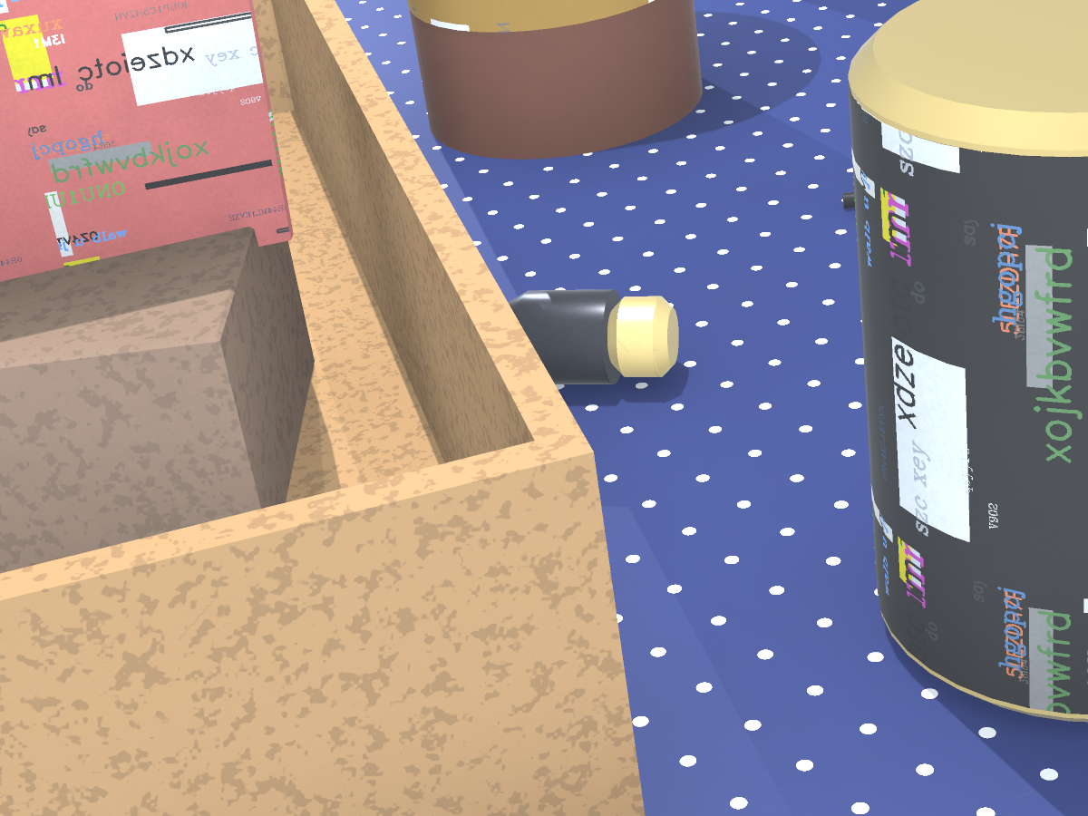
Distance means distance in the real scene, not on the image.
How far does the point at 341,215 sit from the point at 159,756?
0.280 meters

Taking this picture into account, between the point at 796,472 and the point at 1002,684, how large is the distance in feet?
0.298

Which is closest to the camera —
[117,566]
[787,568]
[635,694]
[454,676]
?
[117,566]

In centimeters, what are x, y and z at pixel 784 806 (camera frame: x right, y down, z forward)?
(4.0, 6.6, 31.3)

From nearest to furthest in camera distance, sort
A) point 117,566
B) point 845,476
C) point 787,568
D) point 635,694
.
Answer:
1. point 117,566
2. point 635,694
3. point 787,568
4. point 845,476

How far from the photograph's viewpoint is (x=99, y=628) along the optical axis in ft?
0.873

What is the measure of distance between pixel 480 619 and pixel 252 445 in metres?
0.116

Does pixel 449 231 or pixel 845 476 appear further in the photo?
pixel 845 476

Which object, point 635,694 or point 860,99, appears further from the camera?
point 635,694

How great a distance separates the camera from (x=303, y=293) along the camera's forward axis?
503 mm

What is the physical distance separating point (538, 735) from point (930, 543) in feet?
0.244

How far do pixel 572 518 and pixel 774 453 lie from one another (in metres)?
0.138

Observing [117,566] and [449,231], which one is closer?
[117,566]

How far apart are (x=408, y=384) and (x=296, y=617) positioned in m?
0.181

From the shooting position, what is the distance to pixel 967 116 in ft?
0.902

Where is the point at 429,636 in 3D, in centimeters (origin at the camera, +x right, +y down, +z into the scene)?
(-1.7, 3.4, 28.1)

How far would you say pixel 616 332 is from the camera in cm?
43.1

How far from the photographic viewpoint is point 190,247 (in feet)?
1.331

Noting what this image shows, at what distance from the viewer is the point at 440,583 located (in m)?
0.277

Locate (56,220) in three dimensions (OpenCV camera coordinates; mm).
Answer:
(-102, -39, 398)

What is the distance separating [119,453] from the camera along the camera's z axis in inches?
14.90

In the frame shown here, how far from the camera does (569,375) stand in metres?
0.437

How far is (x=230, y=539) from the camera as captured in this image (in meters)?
0.266
